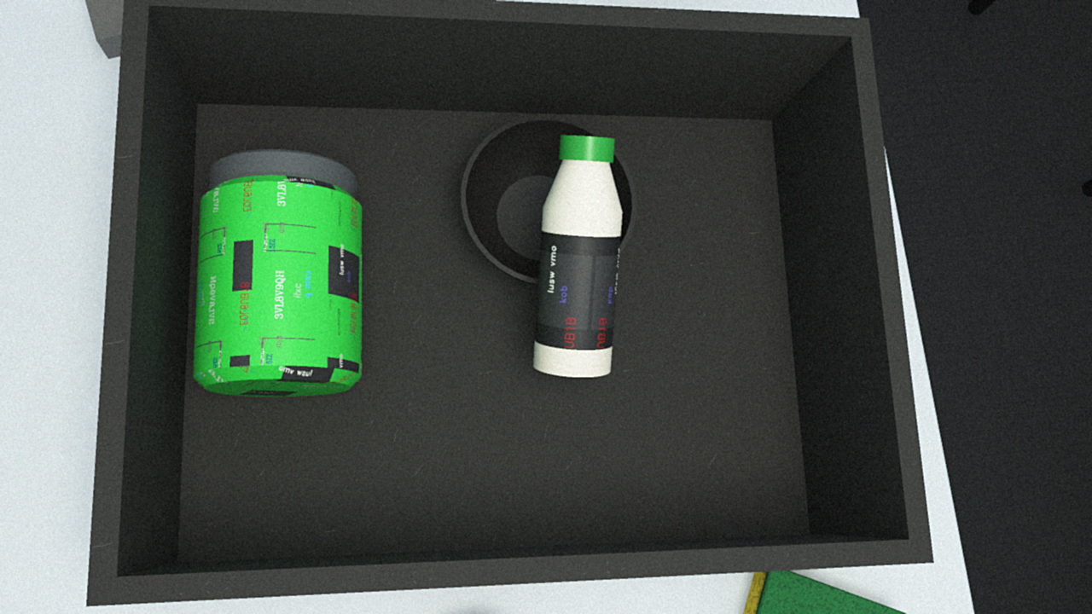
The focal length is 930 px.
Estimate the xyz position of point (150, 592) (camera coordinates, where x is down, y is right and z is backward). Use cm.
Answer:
(12.6, -17.4, -41.0)

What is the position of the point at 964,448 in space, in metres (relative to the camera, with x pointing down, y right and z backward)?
(0.228, 0.672, -1.498)

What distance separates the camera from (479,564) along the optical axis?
434 millimetres

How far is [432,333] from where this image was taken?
1.877 feet

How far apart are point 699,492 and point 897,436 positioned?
13.8 cm

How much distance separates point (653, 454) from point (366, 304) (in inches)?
7.86

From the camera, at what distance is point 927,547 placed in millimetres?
470

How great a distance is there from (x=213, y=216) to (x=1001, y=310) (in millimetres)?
1422

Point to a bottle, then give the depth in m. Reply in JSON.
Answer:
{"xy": [578, 262], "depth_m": 0.503}

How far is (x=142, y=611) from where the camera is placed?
51.7cm

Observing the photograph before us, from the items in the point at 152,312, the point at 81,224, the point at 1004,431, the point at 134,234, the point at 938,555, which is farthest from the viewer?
the point at 1004,431

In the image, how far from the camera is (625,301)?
1.954ft

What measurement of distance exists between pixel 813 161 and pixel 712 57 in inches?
3.65

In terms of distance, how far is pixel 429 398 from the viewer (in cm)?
56.3

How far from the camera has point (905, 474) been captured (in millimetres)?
476

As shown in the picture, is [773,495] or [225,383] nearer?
[225,383]

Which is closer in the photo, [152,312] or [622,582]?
[152,312]

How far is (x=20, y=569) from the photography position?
20.18 inches
